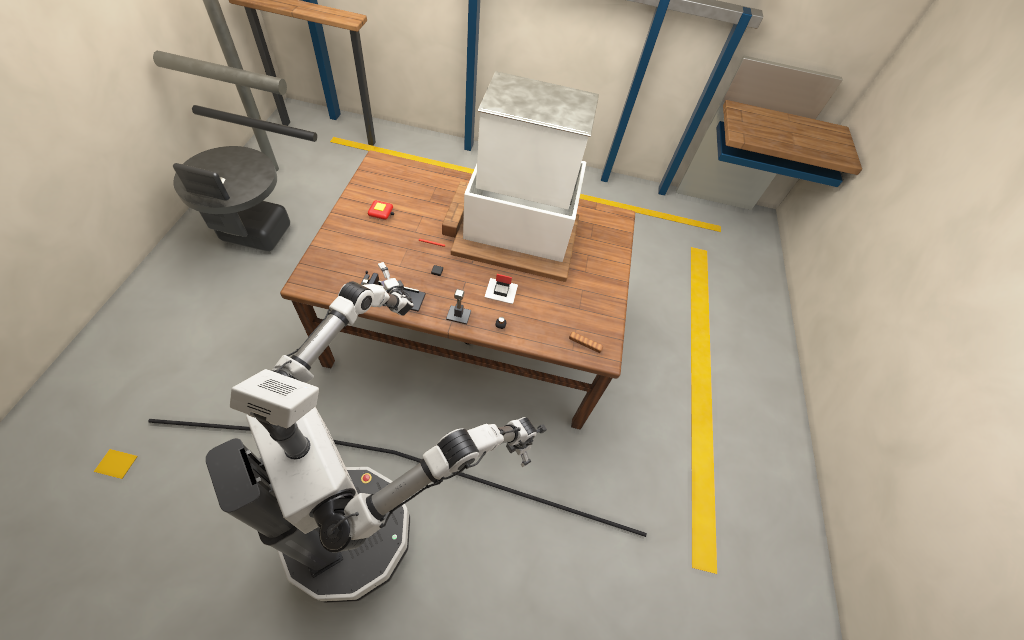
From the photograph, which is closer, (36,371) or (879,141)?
(36,371)

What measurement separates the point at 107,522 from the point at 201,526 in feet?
1.410

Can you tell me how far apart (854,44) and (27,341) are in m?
5.104

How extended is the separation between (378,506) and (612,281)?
1.602 meters

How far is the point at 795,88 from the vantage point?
126.87 inches

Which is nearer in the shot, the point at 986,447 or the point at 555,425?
the point at 986,447

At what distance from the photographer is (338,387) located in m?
2.782

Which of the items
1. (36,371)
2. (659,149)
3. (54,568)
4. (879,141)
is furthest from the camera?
(659,149)

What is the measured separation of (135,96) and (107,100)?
0.623 ft

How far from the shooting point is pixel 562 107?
1944mm

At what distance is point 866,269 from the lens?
2.798 metres

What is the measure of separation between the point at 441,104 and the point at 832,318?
3303 mm

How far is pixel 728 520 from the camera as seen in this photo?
260.0 cm

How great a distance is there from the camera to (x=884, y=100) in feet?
9.853

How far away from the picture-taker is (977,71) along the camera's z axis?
7.689 ft

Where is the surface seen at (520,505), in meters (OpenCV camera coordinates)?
(0.045, 0.982, 2.526)

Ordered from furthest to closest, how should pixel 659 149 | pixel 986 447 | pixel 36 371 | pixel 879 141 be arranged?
pixel 659 149 > pixel 879 141 > pixel 36 371 > pixel 986 447

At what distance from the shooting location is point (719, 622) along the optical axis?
91.48 inches

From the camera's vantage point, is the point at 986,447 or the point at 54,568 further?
the point at 54,568

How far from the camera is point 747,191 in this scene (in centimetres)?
393.0

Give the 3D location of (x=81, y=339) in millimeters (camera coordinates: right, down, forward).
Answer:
(-2503, 113, 2775)

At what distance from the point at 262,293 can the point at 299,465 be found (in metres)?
2.126

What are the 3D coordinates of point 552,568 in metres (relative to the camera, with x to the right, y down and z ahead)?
(0.202, 1.237, 2.376)
